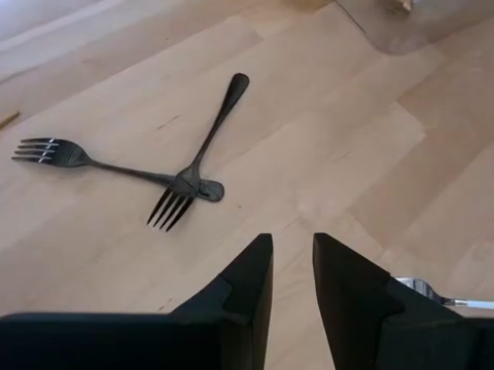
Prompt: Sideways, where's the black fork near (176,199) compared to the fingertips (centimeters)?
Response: I'd say 7.9cm left.

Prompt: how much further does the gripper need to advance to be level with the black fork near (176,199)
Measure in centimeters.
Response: 15.5cm in the pointing direction.

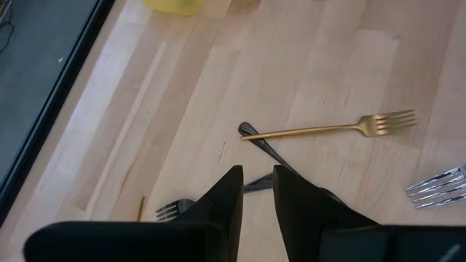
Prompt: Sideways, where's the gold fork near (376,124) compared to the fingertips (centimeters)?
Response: I'd say 14.5cm right.

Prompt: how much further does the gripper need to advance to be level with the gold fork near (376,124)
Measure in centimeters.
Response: 15.0cm in the pointing direction.

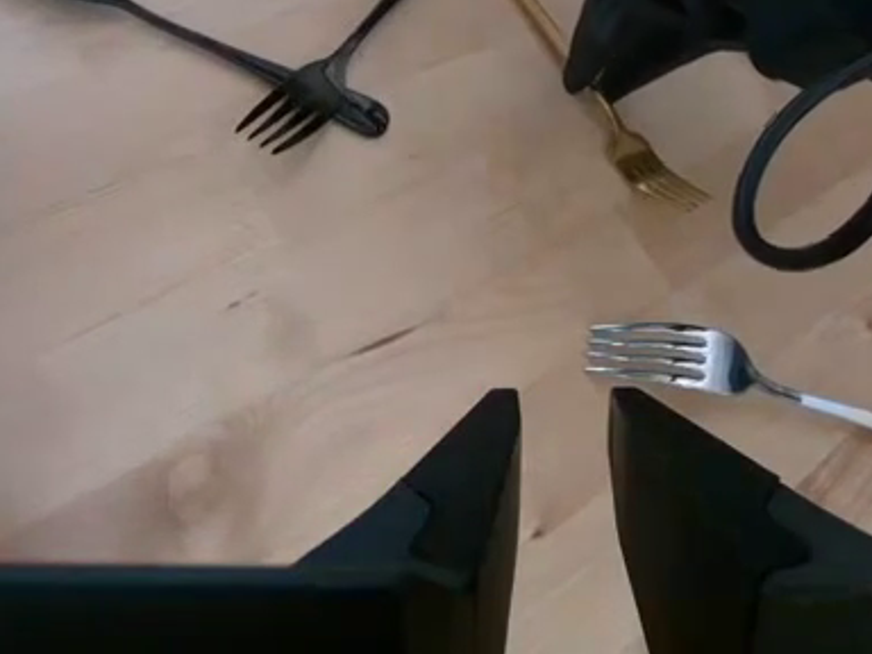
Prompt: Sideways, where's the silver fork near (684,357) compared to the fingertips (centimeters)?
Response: I'd say 6.4cm right.

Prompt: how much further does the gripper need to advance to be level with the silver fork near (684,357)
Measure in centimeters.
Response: 16.3cm in the pointing direction.

